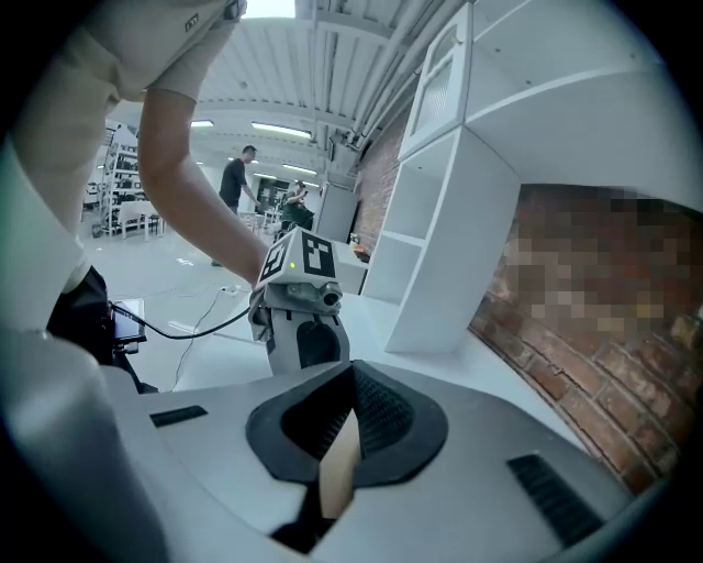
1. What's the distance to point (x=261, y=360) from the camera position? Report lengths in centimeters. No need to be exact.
About 26cm.
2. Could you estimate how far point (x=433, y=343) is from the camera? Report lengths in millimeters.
About 388mm.
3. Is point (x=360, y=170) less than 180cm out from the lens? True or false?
False.
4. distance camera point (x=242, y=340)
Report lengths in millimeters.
About 287mm.
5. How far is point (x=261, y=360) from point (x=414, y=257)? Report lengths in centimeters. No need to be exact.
About 55cm.
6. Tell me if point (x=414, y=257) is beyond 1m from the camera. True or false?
False.
